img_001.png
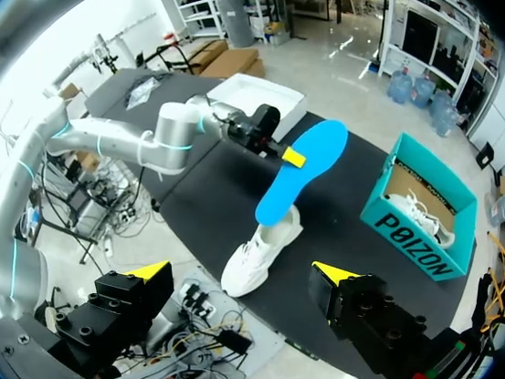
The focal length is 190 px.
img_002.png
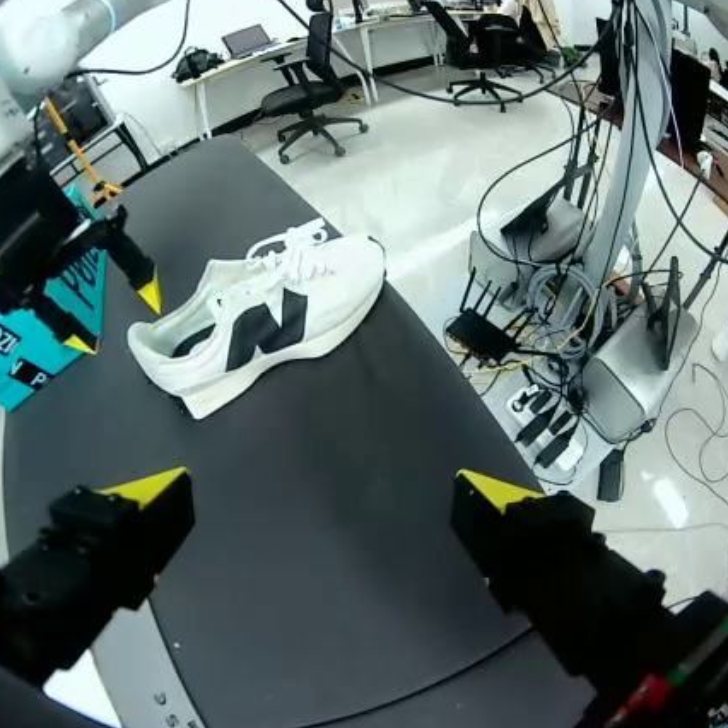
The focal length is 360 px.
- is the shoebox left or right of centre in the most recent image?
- Left.
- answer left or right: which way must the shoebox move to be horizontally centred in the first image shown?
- Left.
